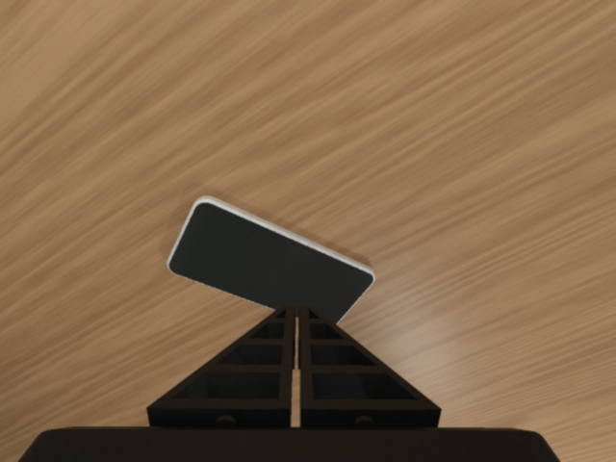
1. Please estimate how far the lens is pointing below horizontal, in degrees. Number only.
56
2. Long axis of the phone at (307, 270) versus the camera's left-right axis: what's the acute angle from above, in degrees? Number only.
30
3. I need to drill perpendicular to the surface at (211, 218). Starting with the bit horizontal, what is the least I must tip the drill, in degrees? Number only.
90
